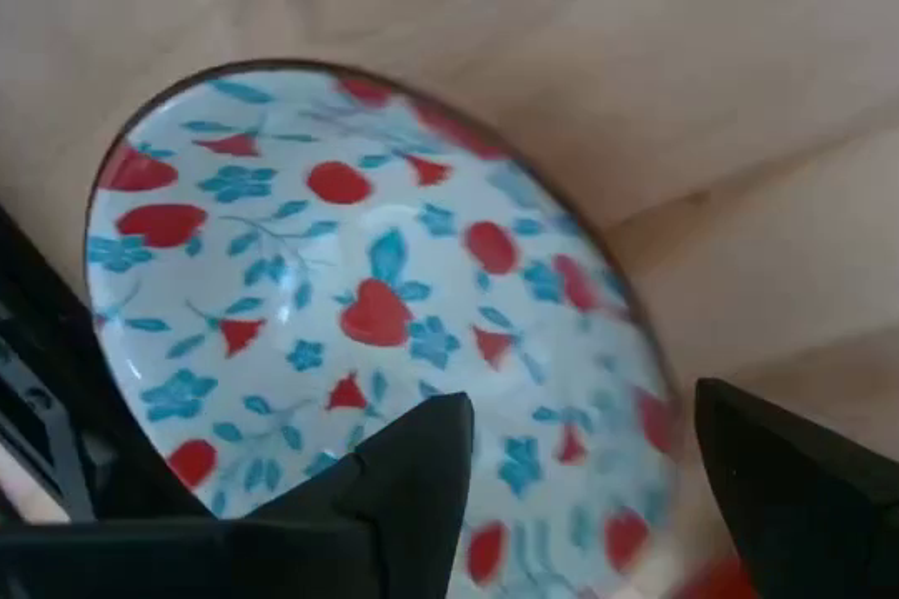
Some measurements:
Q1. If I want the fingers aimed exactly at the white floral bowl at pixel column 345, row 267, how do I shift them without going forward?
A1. left 6.2 centimeters, then up 1.4 centimeters

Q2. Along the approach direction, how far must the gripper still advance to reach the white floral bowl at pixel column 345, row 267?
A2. 5.0 centimeters

